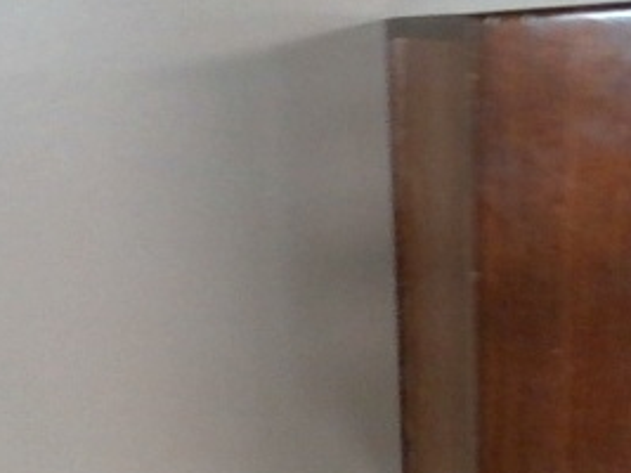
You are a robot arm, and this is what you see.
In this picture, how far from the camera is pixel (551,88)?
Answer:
0.401 metres
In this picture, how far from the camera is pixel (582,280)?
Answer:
0.421 metres
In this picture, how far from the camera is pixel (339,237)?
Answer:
0.626 metres
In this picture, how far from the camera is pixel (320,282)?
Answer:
0.631 metres
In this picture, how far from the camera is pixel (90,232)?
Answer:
0.609 metres
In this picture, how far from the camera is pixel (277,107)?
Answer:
0.603 metres
